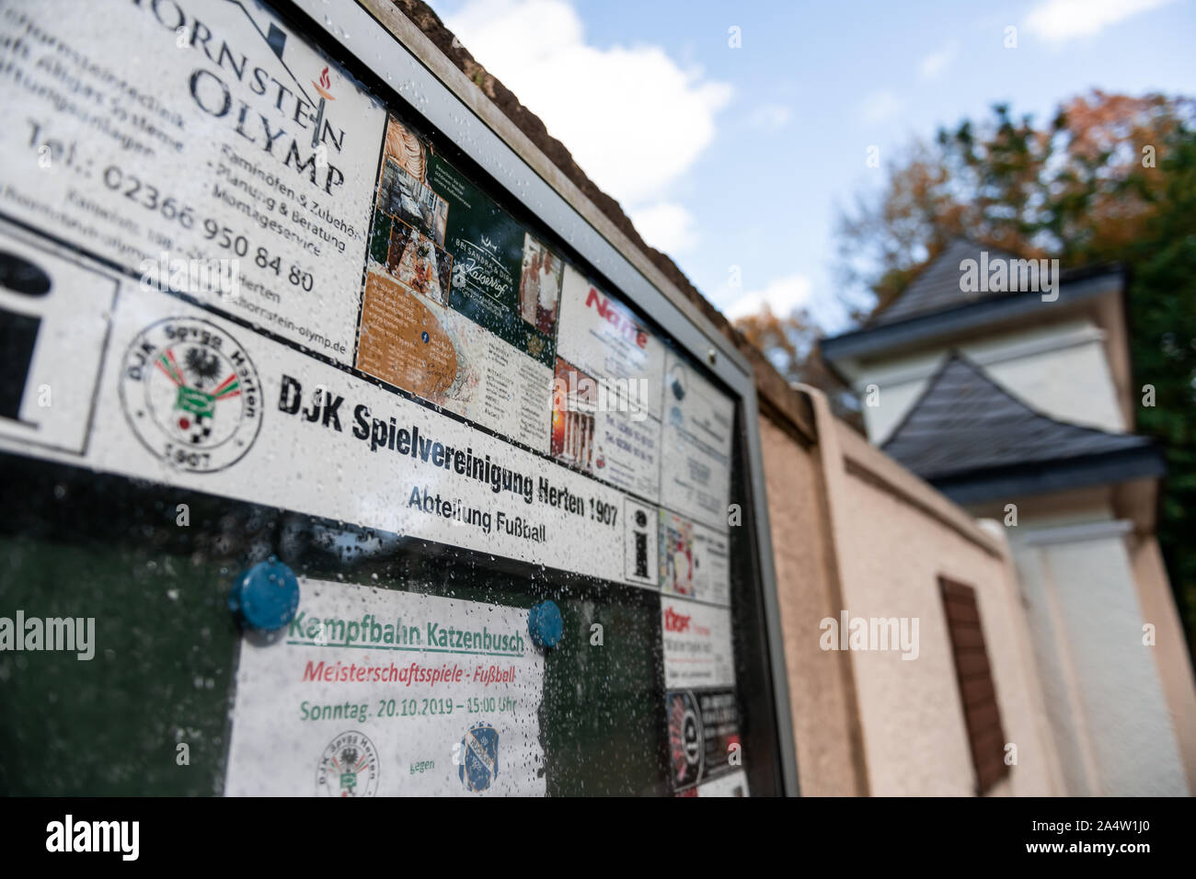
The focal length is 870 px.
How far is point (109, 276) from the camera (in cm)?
41.3
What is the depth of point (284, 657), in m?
0.454
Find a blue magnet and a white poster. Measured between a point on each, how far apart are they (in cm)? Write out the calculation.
Blue magnet: at (266, 596), depth ≈ 44.6 cm
White poster: at (387, 700), depth ≈ 49.7 cm
Difference in the image plane ≈ 8.5 cm
Depth difference = 49.7 - 44.6 = 5.1 cm
Total distance = √(difference in the image plane² + depth difference²) = √(8.5² + 5.1²) = 9.9 cm
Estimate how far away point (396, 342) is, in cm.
54.7
